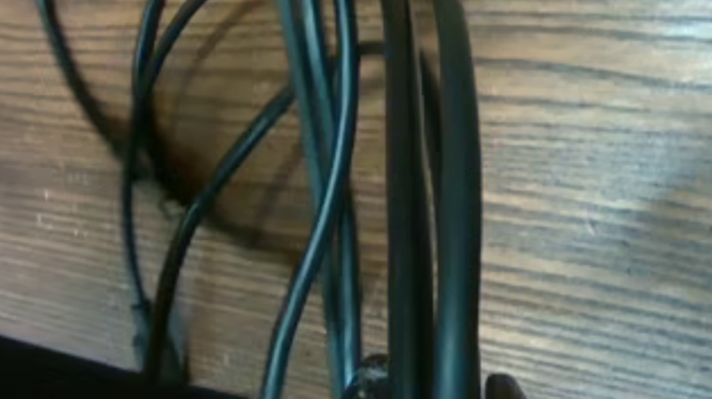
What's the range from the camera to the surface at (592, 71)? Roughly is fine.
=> approximately 17 centimetres
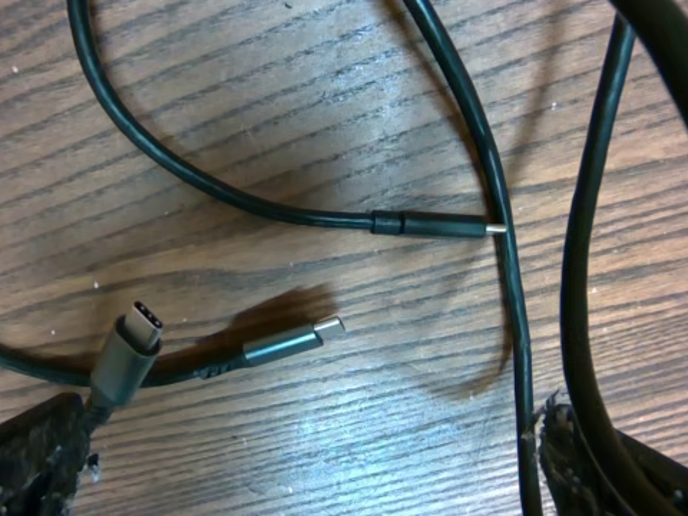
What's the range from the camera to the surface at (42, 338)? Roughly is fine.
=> approximately 13 centimetres
